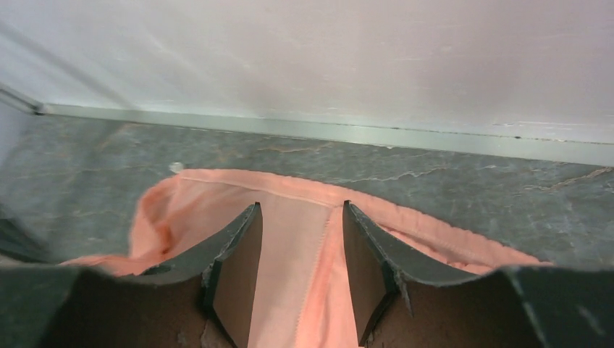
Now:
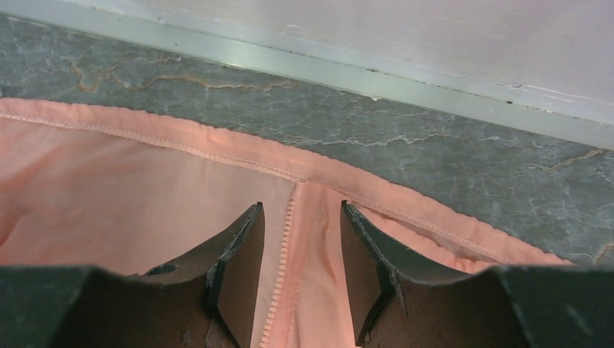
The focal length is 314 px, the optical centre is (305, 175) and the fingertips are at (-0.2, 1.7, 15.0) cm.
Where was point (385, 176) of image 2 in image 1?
[394, 201]
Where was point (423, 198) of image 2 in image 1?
[423, 215]
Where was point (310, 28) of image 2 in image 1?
[344, 108]
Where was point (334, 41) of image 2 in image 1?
[360, 113]
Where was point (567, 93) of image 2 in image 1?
[560, 123]
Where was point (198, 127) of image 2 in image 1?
[274, 176]
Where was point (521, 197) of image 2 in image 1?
[519, 214]
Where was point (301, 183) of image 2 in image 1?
[334, 208]
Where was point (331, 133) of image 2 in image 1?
[358, 173]
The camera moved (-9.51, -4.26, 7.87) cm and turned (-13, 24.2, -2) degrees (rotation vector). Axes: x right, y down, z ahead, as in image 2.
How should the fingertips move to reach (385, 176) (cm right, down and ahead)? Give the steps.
In image 1: (394, 201)
Lens distortion: small
With the camera's turn undone = (394, 201) rotated by (13, -24.2, 2) degrees = (259, 129)
Shift in x = 259 − 385 = -126 px
Pixels from centre = 259 − 305 = -46 px
Depth = (focal length × move right − pixels from centre × move ahead) ÷ shift = (314 × (-9.51) − (-46) × 7.87) ÷ (-126) = (-2986.14 − (-362.02)) ÷ (-126) = -2624.12 ÷ (-126) = 20.8 cm
Right of the camera = (x − centre x) × depth ÷ focal length = (385 − 305) × 20.8 ÷ 314 = 5.3 cm
Down from the camera = (y − centre y) × depth ÷ focal length = (176 − 175) × 20.8 ÷ 314 = 0.1 cm
From the fingertips = (right, down, depth) − fingertips = (5.3, 0.1, 20.8) − (-0.2, 1.7, 15.0) = (5.5, -1.6, 5.8) cm
If I closed now, would that point be between the fingertips? no
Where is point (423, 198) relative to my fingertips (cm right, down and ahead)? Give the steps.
In image 1: (423, 215)
Lens distortion: small
With the camera's turn undone = (423, 215) rotated by (13, -24.2, 2) degrees = (284, 144)
Shift in x = 284 − 423 = -139 px
Pixels from centre = 284 − 305 = -21 px
Depth = (focal length × move right − pixels from centre × move ahead) ÷ shift = (314 × (-9.51) − (-21) × 7.87) ÷ (-139) = (-2986.14 − (-165.27)) ÷ (-139) = -2820.87 ÷ (-139) = 20.3 cm
Right of the camera = (x − centre x) × depth ÷ focal length = (423 − 305) × 20.3 ÷ 314 = 7.6 cm
Down from the camera = (y − centre y) × depth ÷ focal length = (198 − 175) × 20.3 ÷ 314 = 1.5 cm
From the fingertips = (right, down, depth) − fingertips = (7.6, 1.5, 20.3) − (-0.2, 1.7, 15.0) = (7.8, -0.2, 5.3) cm
If I closed now, would that point be between the fingertips? no
